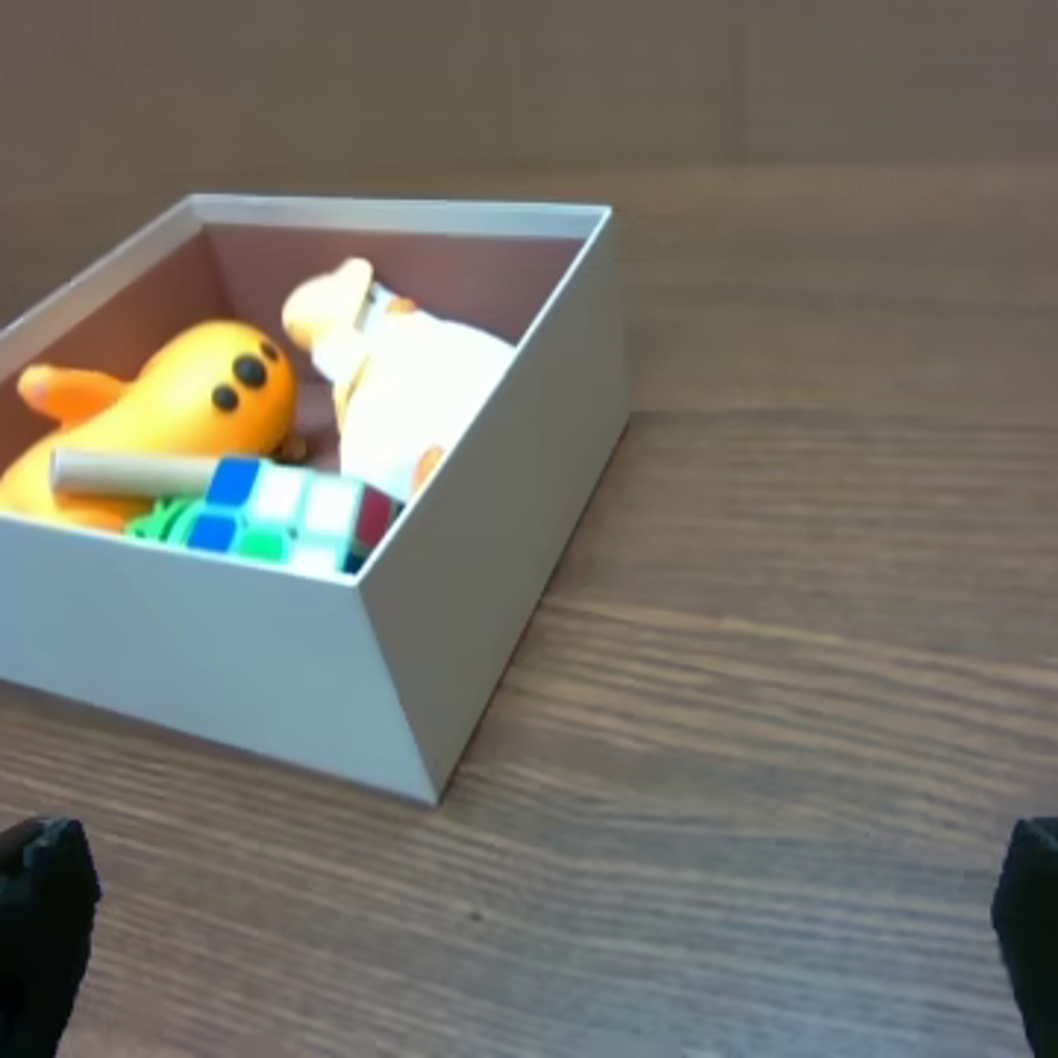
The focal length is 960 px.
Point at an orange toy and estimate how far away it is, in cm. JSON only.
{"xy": [210, 398], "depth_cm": 34.9}
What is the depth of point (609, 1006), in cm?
22.5
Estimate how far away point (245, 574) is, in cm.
22.3
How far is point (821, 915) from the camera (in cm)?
23.4
